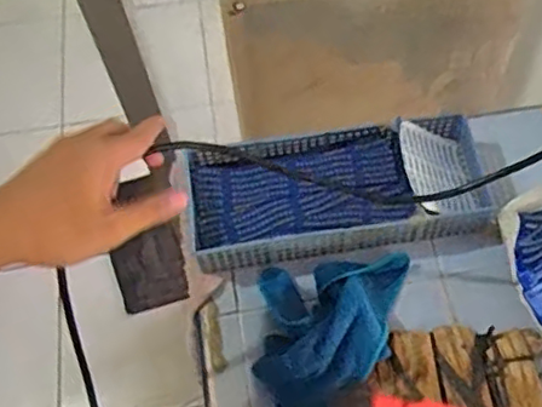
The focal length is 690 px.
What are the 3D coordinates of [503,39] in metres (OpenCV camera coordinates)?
(0.314, -0.221, 0.904)

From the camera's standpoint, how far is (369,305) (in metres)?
0.616

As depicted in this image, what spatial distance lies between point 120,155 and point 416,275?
0.321 meters

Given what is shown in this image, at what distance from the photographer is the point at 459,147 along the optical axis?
0.724 metres

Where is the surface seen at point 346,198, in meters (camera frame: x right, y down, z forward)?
(0.075, -0.006, 0.680)

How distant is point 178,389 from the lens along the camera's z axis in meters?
1.593

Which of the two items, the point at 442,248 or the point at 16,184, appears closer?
the point at 16,184

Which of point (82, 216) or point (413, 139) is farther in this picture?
point (413, 139)

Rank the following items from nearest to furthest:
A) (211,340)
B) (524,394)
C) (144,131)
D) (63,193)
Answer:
(63,193) < (144,131) < (524,394) < (211,340)

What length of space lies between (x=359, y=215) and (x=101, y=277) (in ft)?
3.264

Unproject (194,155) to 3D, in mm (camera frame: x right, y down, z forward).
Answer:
(-77, -49, 709)

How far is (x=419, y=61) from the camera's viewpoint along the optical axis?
0.941 m

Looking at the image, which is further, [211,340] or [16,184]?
[211,340]

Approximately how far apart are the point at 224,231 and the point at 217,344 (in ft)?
0.354

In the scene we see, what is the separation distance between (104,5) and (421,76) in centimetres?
43.7

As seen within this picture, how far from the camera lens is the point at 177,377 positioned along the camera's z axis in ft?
5.237

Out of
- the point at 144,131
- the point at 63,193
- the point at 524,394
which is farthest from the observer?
the point at 524,394

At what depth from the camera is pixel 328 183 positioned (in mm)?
693

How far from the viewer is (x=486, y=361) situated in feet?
1.967

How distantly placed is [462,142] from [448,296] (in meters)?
0.174

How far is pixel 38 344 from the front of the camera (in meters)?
1.502

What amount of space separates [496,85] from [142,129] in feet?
1.982

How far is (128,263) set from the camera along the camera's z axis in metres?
1.539
